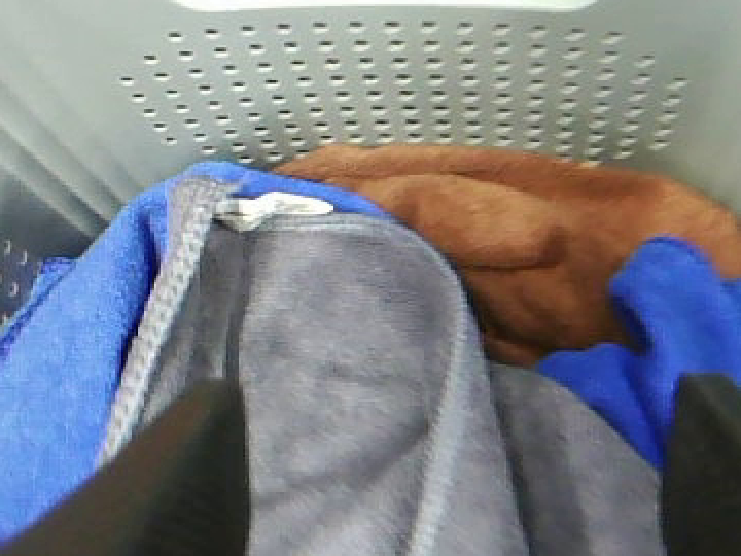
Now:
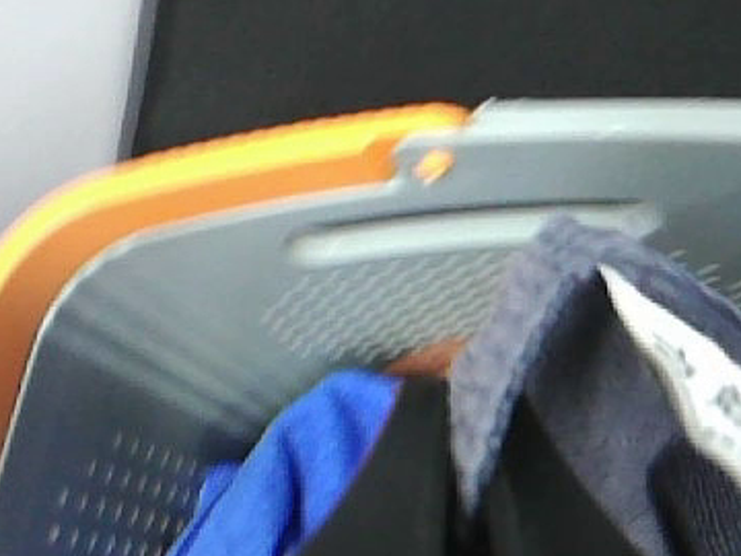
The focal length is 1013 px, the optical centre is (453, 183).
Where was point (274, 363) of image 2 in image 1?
[138, 131]
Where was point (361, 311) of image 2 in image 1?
[254, 69]
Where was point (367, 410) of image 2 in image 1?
hidden
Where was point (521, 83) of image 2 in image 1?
out of view
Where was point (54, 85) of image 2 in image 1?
out of view
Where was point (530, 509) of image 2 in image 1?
on the gripper
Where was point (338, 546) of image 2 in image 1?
on the gripper
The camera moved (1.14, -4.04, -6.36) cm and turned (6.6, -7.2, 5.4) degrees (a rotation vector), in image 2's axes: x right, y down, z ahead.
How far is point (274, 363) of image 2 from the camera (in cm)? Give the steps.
Match in image 1: (138, 131)
Lens distortion: small
Without the rotation = (138, 131) rotated by (-6.6, 7.2, -5.4) degrees = (275, 271)
Disparity in y = 271 - 363 = -92 px
Pixels from centre = 271 - 183 = 88 px
Depth = (focal length * move down - pixels from centre * move ahead) / disparity = (1013 * (-4.04) - 88 * (-6.36)) / (-92) = (-4092.52 - (-559.68)) / (-92) = -3532.84 / (-92) = 38.4 cm
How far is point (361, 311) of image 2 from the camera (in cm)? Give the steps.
Match in image 1: (254, 69)
Lens distortion: small
Without the rotation = (254, 69) rotated by (-6.6, 7.2, -5.4) degrees = (380, 200)
Disparity in y = 200 - 311 = -111 px
Pixels from centre = 200 - 183 = 17 px
Depth = (focal length * move down - pixels from centre * move ahead) / disparity = (1013 * (-4.04) - 17 * (-6.36)) / (-111) = (-4092.52 - (-108.12)) / (-111) = -3984.4 / (-111) = 35.9 cm
